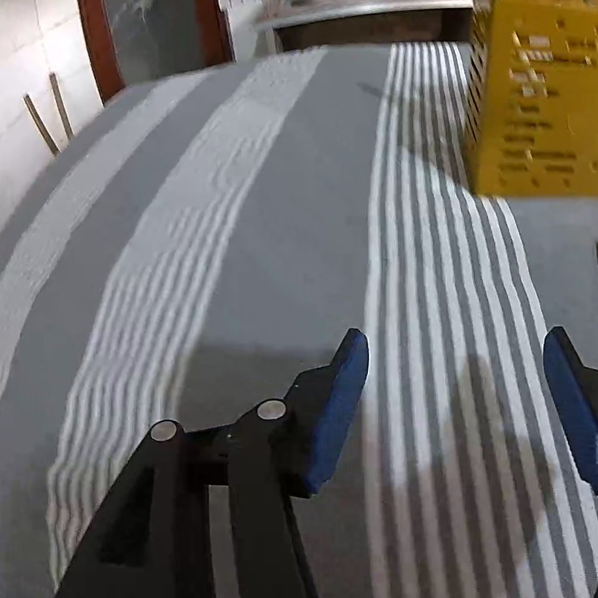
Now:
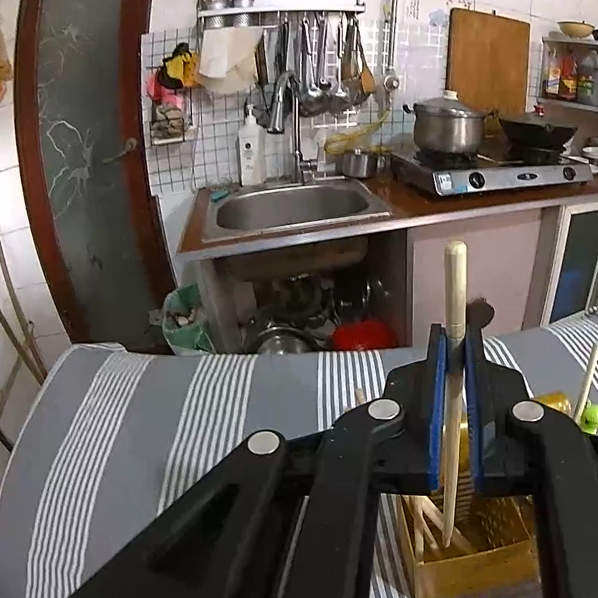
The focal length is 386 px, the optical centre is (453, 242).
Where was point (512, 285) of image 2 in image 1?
hidden
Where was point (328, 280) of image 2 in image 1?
hidden
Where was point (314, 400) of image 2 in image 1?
[386, 63]
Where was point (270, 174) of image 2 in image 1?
out of view
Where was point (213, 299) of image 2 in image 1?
hidden
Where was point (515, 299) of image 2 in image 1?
hidden
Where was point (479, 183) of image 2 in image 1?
out of view
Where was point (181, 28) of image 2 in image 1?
out of view
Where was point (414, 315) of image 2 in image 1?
hidden
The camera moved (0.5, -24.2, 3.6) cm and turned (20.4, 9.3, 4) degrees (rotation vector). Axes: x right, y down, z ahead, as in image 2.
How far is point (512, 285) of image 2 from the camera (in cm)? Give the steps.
Same point in image 1: hidden, so can't triangulate
Depth ≈ 145.8 cm
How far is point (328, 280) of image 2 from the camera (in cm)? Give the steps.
Same point in image 1: hidden, so can't triangulate
Depth ≈ 143.8 cm
